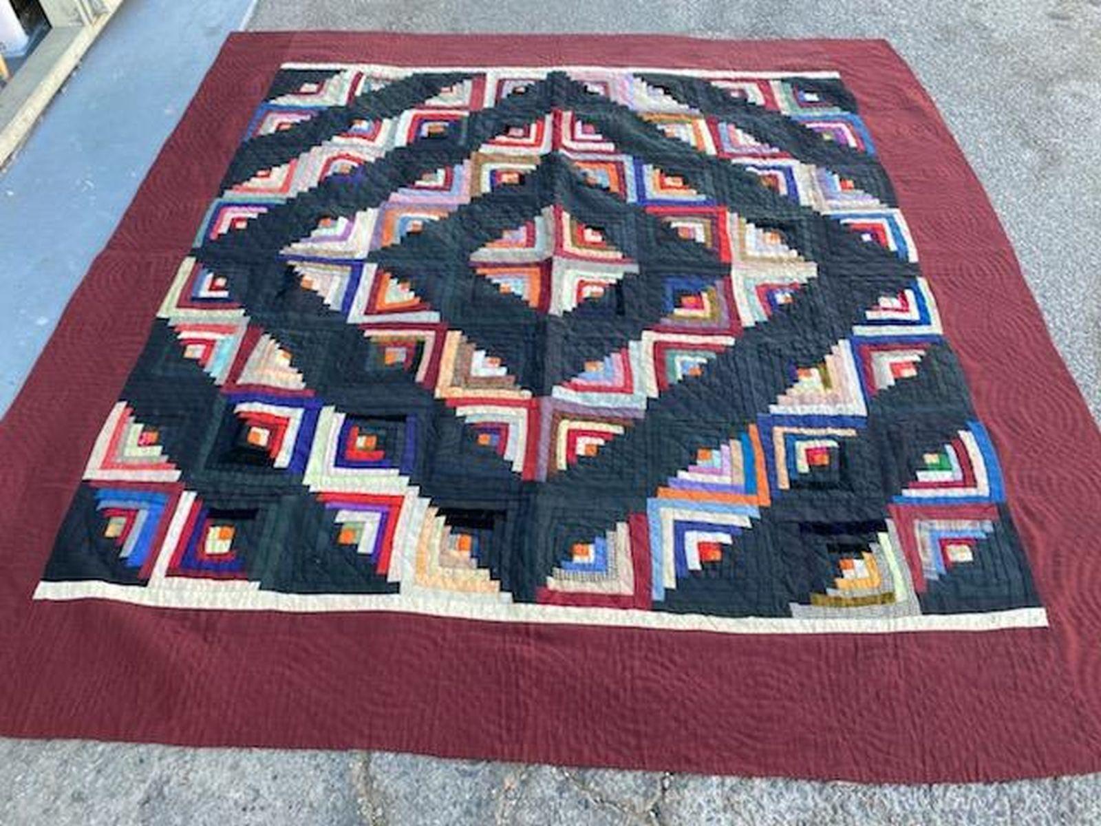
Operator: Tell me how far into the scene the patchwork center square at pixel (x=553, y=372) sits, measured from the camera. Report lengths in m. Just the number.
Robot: 2.74
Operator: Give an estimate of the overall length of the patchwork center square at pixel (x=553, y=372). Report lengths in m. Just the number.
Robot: 1.50
